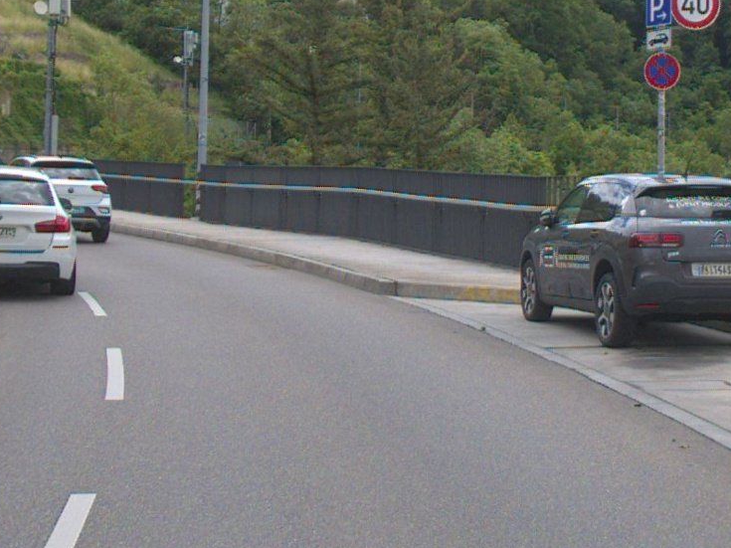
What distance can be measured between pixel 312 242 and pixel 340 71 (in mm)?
26558

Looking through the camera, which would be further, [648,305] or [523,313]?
[523,313]

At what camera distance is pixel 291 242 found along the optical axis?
28.8 m

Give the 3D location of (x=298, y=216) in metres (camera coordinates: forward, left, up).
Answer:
(33.19, 1.37, 1.14)

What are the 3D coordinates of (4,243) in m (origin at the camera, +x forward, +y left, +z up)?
(17.52, 3.88, 0.33)

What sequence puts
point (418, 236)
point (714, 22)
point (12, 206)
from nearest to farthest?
point (12, 206)
point (714, 22)
point (418, 236)

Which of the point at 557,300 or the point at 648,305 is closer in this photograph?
the point at 648,305

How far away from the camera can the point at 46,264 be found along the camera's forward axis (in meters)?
17.6

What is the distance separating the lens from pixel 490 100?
1889 inches

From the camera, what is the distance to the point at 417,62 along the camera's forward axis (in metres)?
40.6

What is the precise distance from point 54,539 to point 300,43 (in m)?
44.4

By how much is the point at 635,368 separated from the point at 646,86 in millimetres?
6652

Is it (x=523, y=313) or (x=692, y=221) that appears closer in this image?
(x=692, y=221)

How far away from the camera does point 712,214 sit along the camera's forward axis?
45.6 ft

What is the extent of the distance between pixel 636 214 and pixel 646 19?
5171 mm

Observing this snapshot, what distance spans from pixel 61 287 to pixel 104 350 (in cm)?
525

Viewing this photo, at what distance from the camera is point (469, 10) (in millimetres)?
46883

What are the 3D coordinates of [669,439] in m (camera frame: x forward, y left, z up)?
(9.21, -1.75, -0.90)

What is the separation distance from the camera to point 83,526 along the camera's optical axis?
700 cm

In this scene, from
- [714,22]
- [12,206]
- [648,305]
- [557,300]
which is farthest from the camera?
[714,22]

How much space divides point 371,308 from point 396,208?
10.8 m

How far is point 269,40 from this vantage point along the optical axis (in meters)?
51.4

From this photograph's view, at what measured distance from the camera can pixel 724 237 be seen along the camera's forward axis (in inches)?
542
